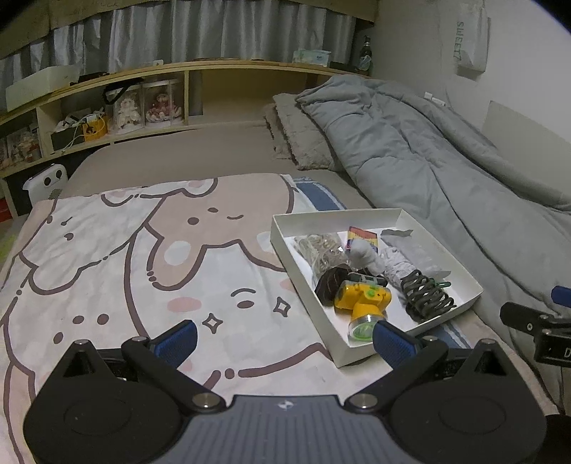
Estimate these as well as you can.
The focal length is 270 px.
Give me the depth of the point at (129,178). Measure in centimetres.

64.1

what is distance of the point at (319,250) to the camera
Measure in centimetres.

42.0

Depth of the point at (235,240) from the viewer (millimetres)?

475

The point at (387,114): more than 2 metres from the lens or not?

no

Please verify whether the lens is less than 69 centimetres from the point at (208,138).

no

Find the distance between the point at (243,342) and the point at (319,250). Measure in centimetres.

18.7

